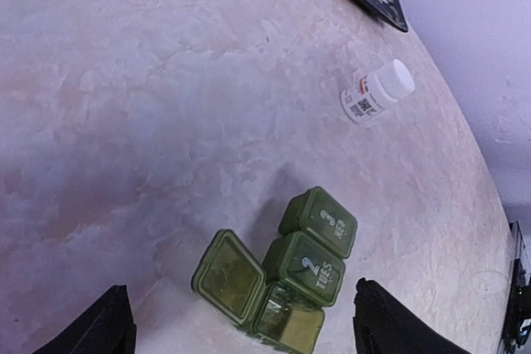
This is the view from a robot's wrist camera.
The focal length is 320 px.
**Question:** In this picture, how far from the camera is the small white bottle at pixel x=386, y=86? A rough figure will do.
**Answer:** 23 cm.

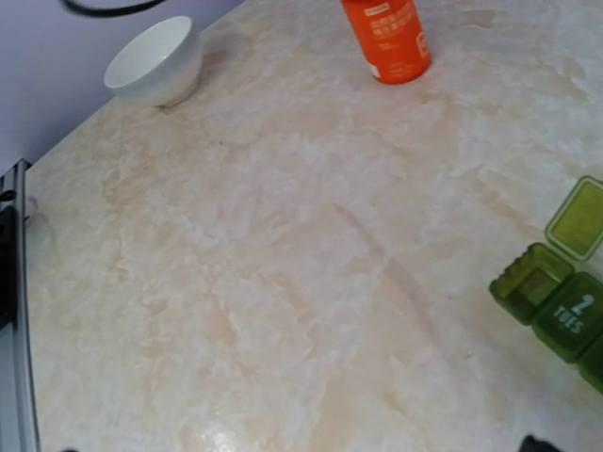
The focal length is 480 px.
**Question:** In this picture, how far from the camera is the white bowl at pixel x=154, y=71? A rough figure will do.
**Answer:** 46 cm.

